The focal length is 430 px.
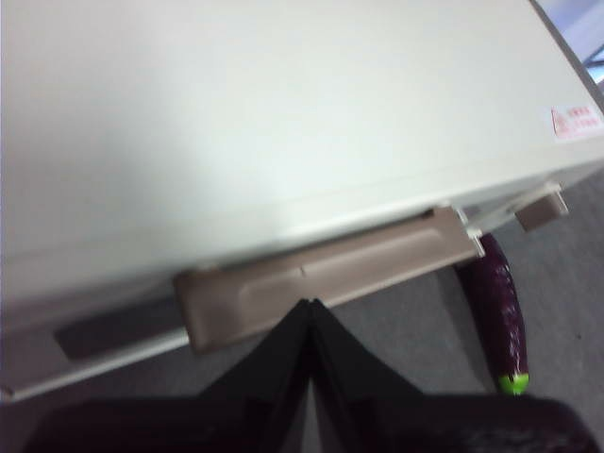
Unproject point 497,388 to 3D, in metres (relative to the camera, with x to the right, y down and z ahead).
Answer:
(0.171, 0.147, 0.392)

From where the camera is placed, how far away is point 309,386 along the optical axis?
11.9cm

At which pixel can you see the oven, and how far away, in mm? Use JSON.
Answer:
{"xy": [264, 123], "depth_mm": 173}

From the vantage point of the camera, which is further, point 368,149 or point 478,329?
point 478,329

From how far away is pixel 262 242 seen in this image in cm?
15.2

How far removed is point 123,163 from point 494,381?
378 millimetres

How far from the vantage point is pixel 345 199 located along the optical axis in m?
0.17

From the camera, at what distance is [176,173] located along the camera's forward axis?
5.93 inches

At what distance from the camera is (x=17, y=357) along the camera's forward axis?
0.18 meters

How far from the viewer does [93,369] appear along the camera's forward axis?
0.26 meters

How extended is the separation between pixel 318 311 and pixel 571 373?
0.43m

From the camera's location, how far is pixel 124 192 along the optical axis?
141mm

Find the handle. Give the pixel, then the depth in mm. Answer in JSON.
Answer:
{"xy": [330, 275], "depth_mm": 172}

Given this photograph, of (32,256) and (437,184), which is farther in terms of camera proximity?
(437,184)

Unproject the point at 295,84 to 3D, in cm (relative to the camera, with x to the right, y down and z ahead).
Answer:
(-0.6, -6.3, 18.8)

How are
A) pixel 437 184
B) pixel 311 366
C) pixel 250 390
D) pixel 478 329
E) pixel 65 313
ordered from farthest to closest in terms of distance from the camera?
pixel 478 329, pixel 437 184, pixel 65 313, pixel 311 366, pixel 250 390

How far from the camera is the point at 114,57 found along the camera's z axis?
0.16m

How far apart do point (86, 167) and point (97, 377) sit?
0.21 metres

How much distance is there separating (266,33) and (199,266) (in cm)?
11.3
